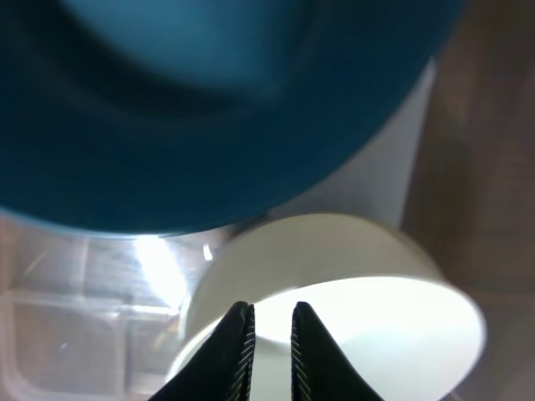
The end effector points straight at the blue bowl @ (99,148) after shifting 5.9 centimeters left and 3.5 centimeters up.
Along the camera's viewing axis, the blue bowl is 12.6 centimeters out.
